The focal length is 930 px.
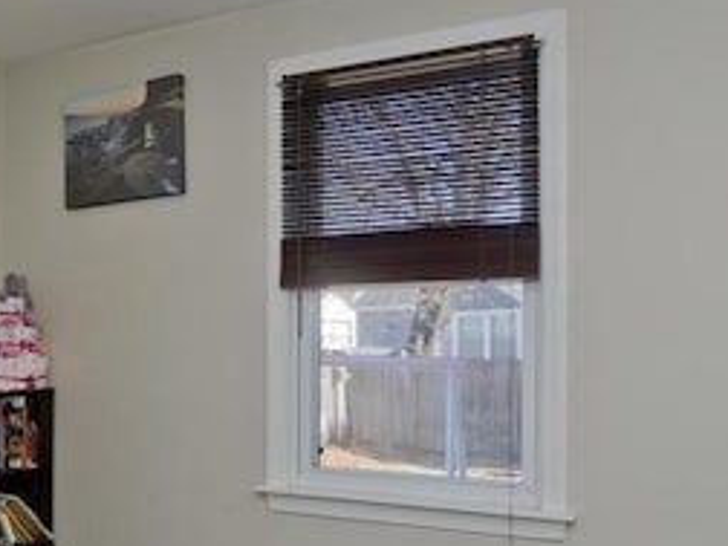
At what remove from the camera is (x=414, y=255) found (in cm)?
316

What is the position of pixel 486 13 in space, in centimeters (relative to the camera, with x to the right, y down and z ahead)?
(35, -80, 316)

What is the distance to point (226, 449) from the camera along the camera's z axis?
3382mm

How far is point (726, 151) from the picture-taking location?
2.88 meters

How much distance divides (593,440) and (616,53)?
1138 millimetres

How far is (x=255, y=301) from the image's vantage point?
11.1ft

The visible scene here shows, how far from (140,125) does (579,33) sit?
5.22 feet

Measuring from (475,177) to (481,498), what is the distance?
102 cm

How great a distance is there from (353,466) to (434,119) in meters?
1.20

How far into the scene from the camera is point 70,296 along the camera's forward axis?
12.1 ft

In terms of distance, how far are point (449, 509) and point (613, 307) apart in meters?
0.79

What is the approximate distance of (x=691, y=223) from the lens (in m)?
2.90

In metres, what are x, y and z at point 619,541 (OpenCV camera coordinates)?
(0.73, 0.80, 2.89)

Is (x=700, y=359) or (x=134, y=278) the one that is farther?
(x=134, y=278)

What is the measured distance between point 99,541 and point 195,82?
1.85 m

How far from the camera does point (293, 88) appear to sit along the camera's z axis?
3.38m

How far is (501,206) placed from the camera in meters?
3.08

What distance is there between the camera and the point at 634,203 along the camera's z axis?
296 cm

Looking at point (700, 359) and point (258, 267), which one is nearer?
point (700, 359)

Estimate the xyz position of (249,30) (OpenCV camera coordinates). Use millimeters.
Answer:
(-430, -873, 3474)
